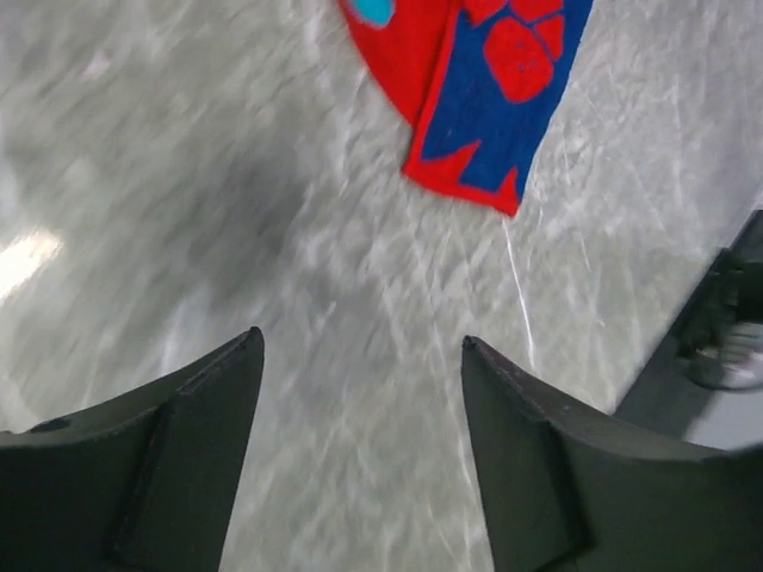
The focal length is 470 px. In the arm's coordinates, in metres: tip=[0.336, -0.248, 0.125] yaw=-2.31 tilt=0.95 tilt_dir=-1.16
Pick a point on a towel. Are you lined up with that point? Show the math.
Towel: pixel (489, 84)
Spot straight below the gripper: (265, 312)
Error right in the picture ≈ 0.138 m
Error up in the picture ≈ 0.142 m
Picture right, in the arm's axes = (cos(yaw), sin(yaw)) = (cos(-2.31), sin(-2.31)) = (-0.674, -0.739)
Picture up, in the arm's axes = (-sin(yaw), cos(yaw)) = (0.739, -0.674)
Move = error right * picture right + error up * picture up = 0.138 * (-0.674, -0.739) + 0.142 * (0.739, -0.674) = (0.012, -0.198) m
Goal = tip + move = (0.336, -0.248) + (0.012, -0.198) = (0.348, -0.446) m
Distance to move = sqrt(0.012^2 + (-0.198)^2) = 0.198 m
Lined up (within 0.02 m)? 0.198 >= 0.02, so no
